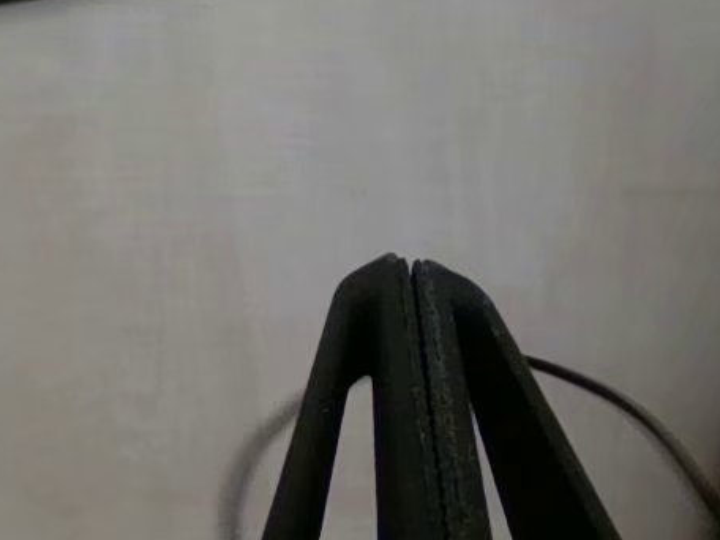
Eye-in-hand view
**So how far away from us is the point at [686, 112] in this picture? Tell me briefly.**
Around 0.464 m.

**Is the point at [542, 245] nearer the camera than the point at [90, 386] is?**
Yes.

**depth from camera for the point at [286, 382]
Answer in a sentence.**
It's about 0.567 m away.

**So how far away from us is the point at [120, 438] in this picture? Answer in a sentence.**
I'd say 0.602 m.

**distance camera the point at [542, 313]
Answer in a sentence.**
I'd estimate 0.519 m.

**camera to the point at [719, 51] distance pls
Tell me briefly.**
Looks like 0.450 m.

